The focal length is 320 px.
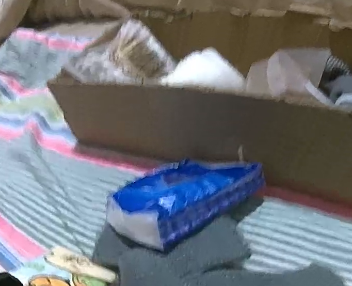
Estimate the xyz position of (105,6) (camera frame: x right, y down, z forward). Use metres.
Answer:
(-0.129, -0.258, 0.541)

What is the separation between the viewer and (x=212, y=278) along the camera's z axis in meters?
0.119

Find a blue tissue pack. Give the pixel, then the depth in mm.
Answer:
(185,203), 135 mm

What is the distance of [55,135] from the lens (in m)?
0.274

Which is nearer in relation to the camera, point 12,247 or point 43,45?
point 12,247

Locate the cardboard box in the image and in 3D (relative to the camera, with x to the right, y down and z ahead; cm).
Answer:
(253, 142), at (4.1, -0.1, 16.7)

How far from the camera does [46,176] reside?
0.226m

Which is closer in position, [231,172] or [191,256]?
[191,256]

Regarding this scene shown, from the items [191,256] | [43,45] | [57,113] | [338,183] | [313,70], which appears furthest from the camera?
[43,45]

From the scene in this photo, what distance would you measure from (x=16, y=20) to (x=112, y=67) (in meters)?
0.516

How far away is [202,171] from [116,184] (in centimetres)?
7.1

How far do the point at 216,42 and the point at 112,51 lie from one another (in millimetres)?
88

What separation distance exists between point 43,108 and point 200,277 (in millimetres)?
257

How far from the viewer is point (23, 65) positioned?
1.317ft

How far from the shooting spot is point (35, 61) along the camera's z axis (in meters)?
0.405

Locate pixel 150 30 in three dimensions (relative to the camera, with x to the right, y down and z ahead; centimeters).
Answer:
(-2.4, -10.9, 29.2)

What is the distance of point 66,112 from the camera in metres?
0.234

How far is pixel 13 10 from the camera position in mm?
568

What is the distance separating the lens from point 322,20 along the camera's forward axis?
0.214m
